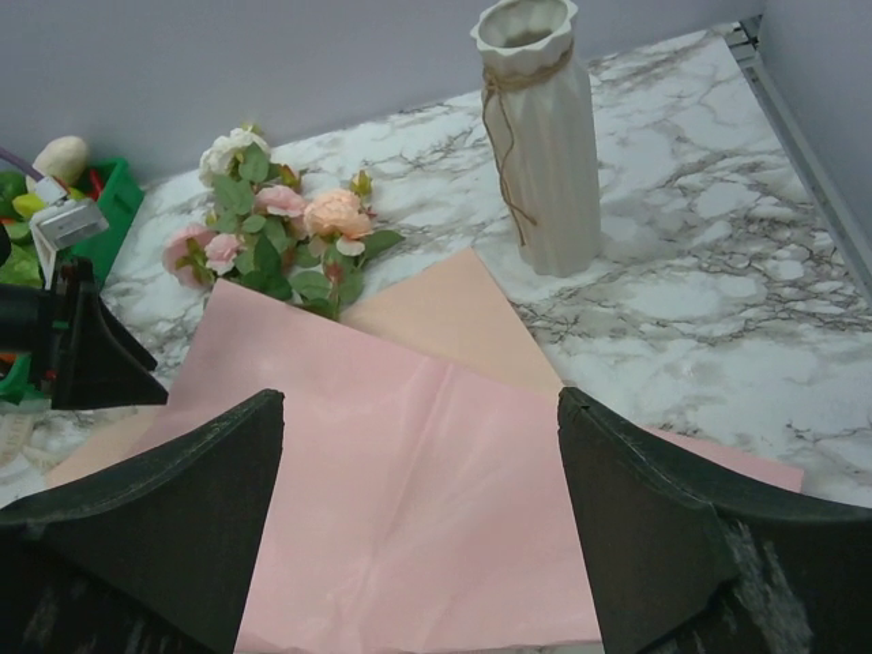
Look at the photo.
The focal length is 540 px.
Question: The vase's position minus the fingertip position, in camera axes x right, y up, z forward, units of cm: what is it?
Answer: (7.3, 17.2, 21.7)

